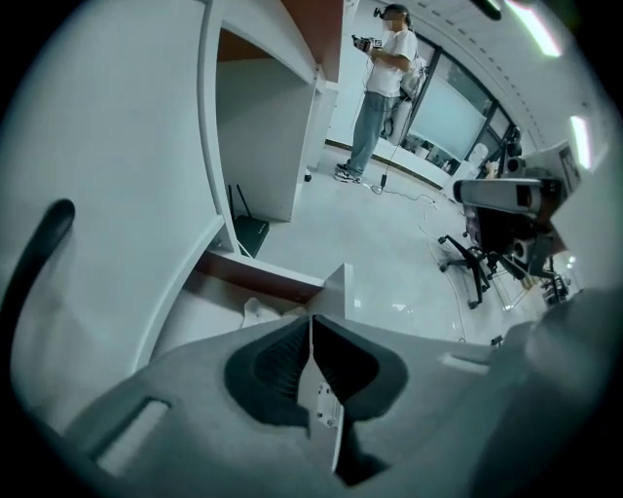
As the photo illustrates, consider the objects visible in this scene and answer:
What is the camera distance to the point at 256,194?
686 millimetres

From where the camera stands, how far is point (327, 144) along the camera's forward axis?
2172 mm

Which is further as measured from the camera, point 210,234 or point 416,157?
point 416,157

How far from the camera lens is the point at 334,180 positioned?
128.8 cm

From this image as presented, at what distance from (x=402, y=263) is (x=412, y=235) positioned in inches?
14.55

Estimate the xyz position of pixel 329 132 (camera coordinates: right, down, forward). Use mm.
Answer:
(273, -1933, 2044)

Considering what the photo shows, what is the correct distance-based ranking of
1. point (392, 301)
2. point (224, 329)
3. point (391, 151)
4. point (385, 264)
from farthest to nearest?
point (391, 151)
point (385, 264)
point (392, 301)
point (224, 329)

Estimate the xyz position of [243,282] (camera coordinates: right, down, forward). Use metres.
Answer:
(-0.121, 0.058, 0.240)

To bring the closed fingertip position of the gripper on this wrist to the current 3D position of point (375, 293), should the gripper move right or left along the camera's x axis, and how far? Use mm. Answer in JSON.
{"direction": "right", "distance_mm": 299}

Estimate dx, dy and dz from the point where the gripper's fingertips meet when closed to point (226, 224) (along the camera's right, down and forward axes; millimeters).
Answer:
(-109, -83, 45)

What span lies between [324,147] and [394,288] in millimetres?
2253

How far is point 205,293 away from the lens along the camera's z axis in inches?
9.09

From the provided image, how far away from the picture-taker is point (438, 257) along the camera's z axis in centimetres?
97.6

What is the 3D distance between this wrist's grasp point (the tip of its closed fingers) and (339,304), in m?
0.051

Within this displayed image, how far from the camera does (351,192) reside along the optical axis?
4.014 ft

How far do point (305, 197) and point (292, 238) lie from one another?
1.310 feet

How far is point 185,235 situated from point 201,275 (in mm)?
197

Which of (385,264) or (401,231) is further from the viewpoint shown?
(401,231)

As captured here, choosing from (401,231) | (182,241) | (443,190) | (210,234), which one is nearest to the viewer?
(182,241)

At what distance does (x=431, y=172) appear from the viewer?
249.0 centimetres

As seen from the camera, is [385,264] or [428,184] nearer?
[385,264]

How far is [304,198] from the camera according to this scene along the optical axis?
3.249 feet

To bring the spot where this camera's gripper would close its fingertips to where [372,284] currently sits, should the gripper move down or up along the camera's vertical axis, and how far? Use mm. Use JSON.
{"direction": "down", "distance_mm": 123}

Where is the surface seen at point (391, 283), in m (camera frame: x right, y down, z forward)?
(0.427, 0.184, 0.730)

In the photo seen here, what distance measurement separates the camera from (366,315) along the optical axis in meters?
0.600

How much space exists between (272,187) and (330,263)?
464 millimetres

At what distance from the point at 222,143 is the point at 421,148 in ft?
11.379
